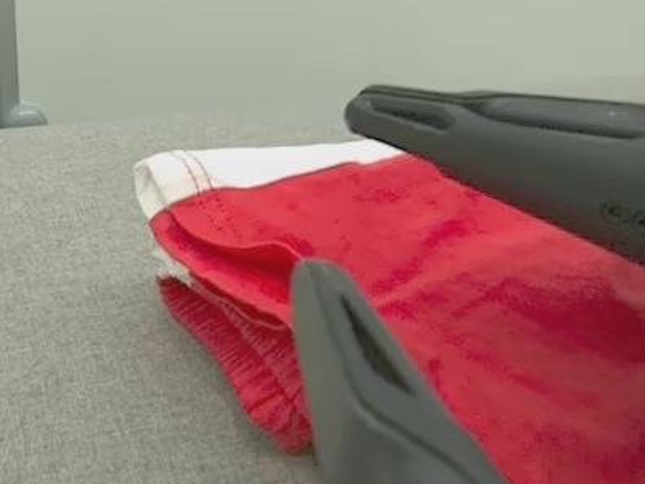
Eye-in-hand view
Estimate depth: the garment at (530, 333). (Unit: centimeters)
24 cm from the camera.

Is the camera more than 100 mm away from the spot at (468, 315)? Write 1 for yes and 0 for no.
1

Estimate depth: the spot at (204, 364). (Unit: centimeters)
It's roughly 25 cm from the lens.

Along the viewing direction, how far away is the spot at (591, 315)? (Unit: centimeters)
About 24 cm from the camera.

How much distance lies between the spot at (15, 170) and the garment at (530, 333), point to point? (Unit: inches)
About 9 in apart.

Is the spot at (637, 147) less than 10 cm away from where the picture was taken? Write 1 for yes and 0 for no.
0

